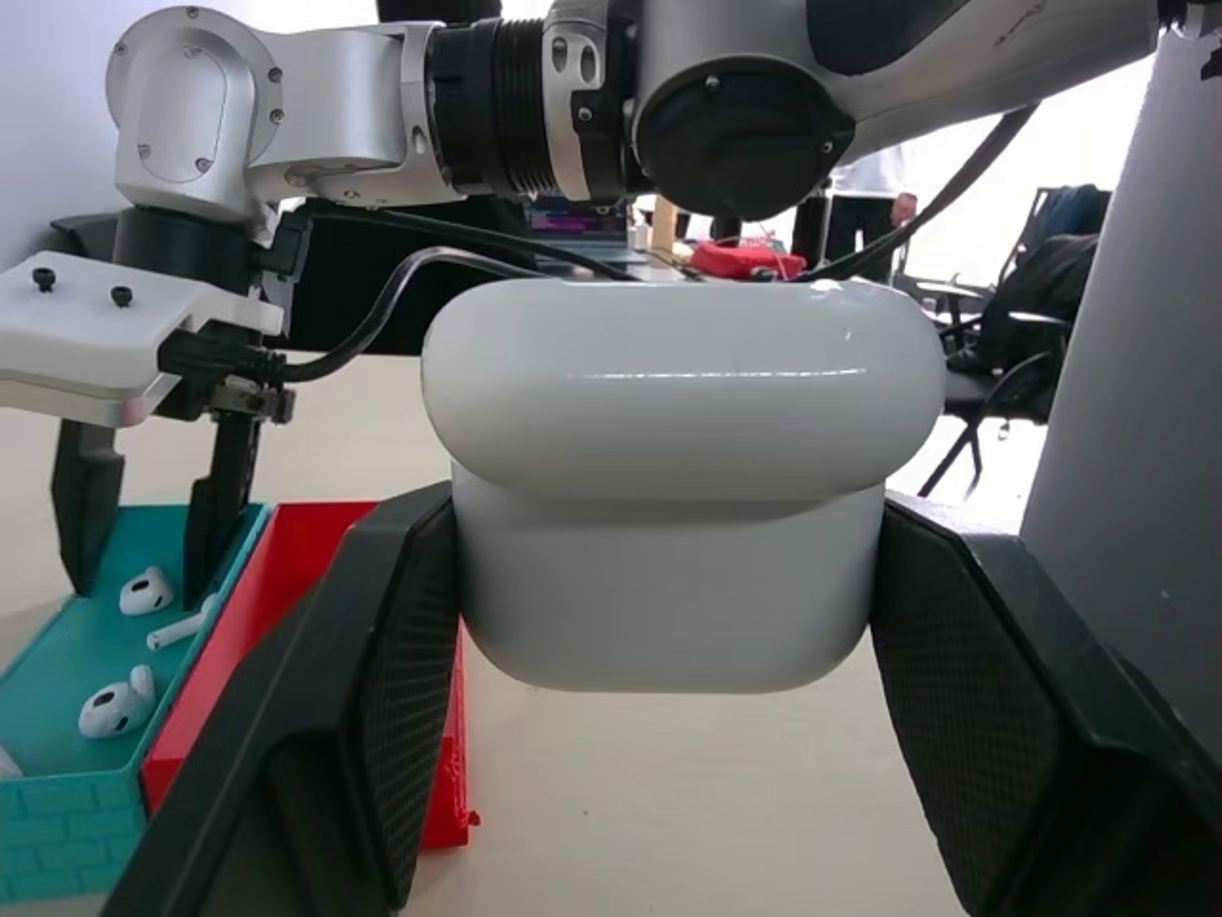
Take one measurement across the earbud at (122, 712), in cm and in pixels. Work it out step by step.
Physical span ≈ 1.7 cm
Edge pixels: (107, 688), (133, 728)
Span in pixels = √((133 - 107)² + (728 - 688)²) = 48 px
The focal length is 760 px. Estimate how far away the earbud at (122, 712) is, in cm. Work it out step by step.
Depth = focal length × physical span / span in pixels = 760 × 1.7 / 48 = 26.9 cm
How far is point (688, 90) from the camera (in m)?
0.231
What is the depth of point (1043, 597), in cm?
6.7
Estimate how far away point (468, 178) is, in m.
0.267
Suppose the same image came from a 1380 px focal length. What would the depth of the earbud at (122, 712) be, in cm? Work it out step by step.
Depth = focal length × physical span / span in pixels = 1380 × 1.7 / 48 = 48.9 cm
